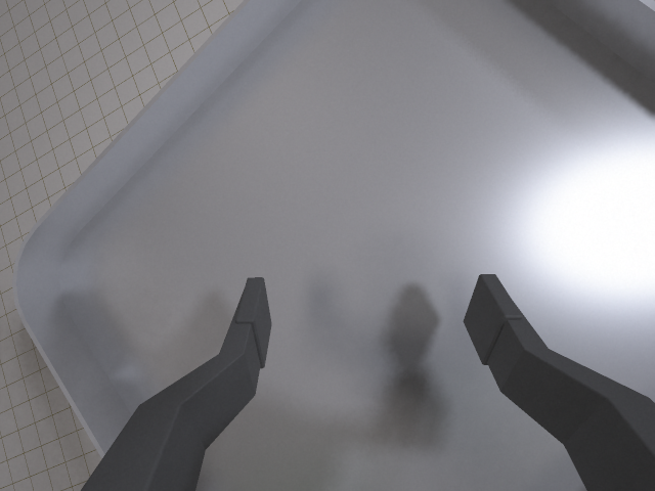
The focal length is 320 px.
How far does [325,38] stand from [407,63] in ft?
0.14

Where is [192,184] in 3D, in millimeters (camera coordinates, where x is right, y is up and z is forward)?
(-70, 31, 168)

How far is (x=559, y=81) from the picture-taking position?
0.13 metres

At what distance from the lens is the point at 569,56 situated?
13.3cm

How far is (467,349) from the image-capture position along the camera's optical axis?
5.29 inches

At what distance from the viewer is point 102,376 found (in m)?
0.17

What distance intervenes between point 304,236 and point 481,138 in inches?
3.48

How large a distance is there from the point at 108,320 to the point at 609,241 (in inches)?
9.23

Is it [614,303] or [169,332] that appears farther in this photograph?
[169,332]

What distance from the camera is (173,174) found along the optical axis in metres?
0.17

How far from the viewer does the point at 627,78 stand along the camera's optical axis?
0.421 feet

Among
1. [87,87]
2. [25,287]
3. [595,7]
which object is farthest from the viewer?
[87,87]

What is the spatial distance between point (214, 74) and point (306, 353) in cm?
14.3

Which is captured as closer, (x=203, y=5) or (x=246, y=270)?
(x=246, y=270)

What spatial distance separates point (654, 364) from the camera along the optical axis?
12.0 cm

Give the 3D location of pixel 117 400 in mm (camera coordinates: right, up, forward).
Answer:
(-107, -79, 165)

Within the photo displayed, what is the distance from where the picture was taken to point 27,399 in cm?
18.7

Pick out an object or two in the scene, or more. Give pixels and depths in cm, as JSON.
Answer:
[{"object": "tray", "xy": [365, 235], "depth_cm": 14.6}]
